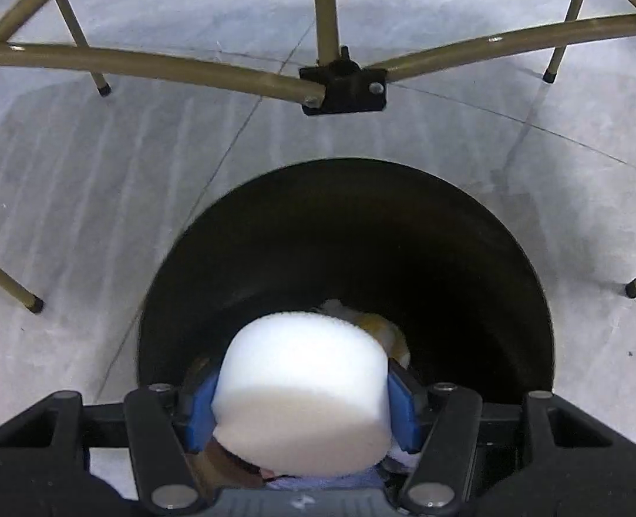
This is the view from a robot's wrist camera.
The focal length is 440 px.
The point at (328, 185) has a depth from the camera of 270 mm.
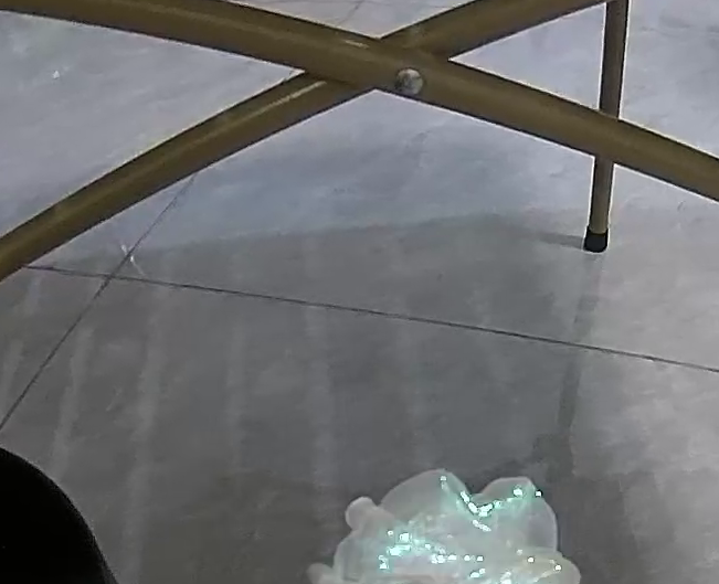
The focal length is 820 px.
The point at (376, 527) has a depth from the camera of 128 mm.
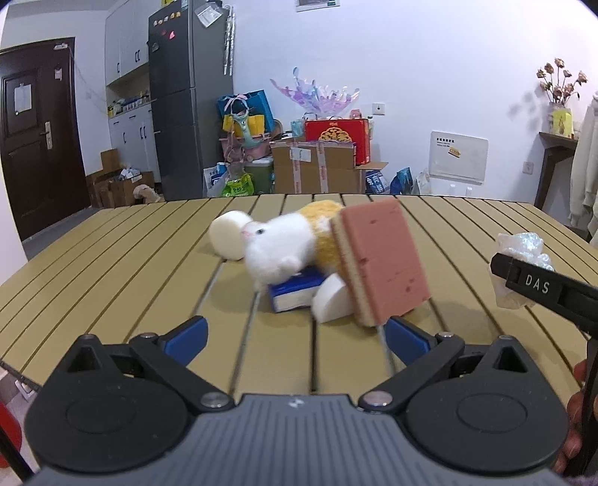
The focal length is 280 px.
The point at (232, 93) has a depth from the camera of 2153 mm.
